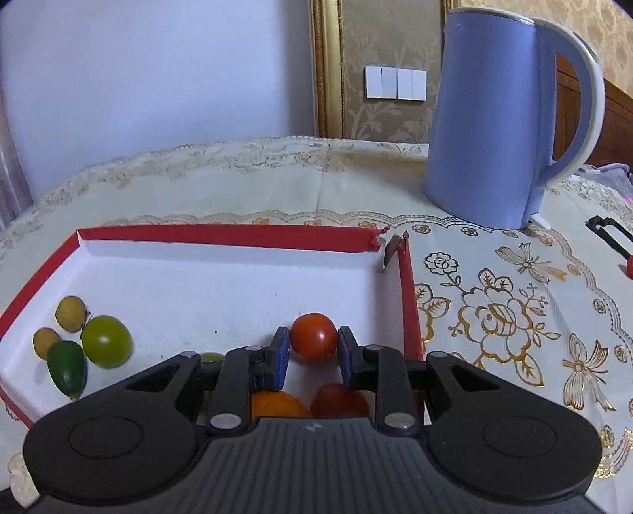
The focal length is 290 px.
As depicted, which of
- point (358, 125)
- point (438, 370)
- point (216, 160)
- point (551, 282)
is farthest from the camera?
point (358, 125)

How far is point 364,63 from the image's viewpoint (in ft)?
2.03

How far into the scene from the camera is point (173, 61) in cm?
63.6

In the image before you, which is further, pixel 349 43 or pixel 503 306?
pixel 349 43

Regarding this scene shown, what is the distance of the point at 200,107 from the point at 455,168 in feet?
2.49

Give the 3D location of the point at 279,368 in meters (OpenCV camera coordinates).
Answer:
(-0.013, 0.040, 0.108)

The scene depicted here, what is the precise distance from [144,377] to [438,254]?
9.08 inches

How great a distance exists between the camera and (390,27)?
556mm

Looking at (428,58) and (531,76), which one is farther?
(428,58)

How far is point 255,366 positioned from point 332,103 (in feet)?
2.40

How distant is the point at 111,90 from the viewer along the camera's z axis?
0.65 metres

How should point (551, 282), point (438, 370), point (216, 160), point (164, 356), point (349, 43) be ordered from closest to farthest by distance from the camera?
1. point (438, 370)
2. point (164, 356)
3. point (551, 282)
4. point (216, 160)
5. point (349, 43)

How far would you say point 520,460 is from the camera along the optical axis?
1.44 inches

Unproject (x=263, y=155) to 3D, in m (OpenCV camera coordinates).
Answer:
(-0.081, -0.176, 0.448)

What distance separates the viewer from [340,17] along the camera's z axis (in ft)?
1.76

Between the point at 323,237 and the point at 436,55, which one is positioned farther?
the point at 436,55

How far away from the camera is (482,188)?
25.1cm

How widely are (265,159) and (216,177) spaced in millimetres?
86

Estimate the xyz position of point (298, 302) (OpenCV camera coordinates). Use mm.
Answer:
(-11, 25, 196)

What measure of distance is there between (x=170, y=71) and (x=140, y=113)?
16.5cm

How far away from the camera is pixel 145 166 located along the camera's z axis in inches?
18.72

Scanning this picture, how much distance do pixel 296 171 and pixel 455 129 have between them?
0.22 meters

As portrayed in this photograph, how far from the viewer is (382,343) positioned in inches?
6.53
